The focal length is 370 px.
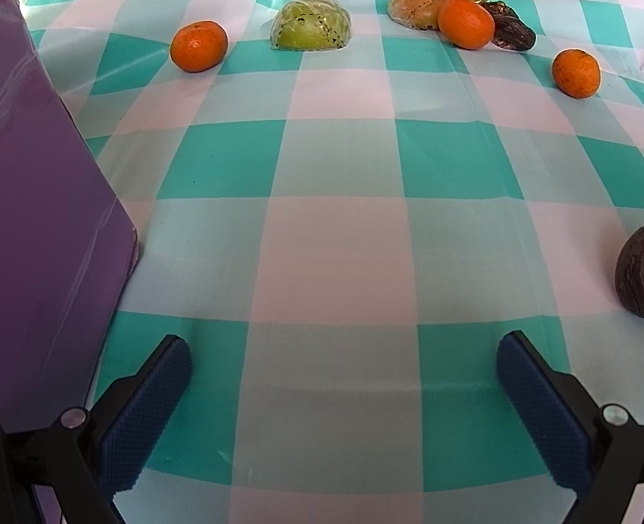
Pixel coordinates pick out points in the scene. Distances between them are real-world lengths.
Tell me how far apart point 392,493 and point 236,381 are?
60 millimetres

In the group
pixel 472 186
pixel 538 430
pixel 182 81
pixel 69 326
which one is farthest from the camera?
pixel 182 81

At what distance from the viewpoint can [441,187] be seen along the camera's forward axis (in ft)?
0.499

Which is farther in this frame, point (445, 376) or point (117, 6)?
point (117, 6)

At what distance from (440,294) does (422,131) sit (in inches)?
3.63

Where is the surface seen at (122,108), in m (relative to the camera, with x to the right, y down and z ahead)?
(-0.137, -0.101, 0.209)

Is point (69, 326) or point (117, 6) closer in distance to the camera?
point (69, 326)

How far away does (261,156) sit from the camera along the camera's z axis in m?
0.169

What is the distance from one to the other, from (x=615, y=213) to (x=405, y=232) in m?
0.113

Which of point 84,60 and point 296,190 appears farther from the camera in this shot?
point 84,60

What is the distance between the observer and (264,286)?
0.431 feet

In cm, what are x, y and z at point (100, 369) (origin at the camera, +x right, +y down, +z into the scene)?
(-8.2, 4.1, 11.5)

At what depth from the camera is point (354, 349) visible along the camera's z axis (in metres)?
0.117

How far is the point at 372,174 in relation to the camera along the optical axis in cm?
15.8

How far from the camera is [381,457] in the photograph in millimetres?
98

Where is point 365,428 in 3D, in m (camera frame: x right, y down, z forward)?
(0.012, 0.050, 0.103)

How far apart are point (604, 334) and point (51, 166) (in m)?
0.197

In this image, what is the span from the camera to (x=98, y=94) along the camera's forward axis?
0.735 feet

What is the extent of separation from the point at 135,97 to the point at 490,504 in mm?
289

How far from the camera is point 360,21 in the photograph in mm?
259

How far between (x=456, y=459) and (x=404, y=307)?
5.4cm

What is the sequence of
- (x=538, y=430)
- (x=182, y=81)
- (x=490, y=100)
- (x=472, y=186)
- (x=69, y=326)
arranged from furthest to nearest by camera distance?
(x=182, y=81), (x=490, y=100), (x=472, y=186), (x=69, y=326), (x=538, y=430)

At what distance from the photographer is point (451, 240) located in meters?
0.137
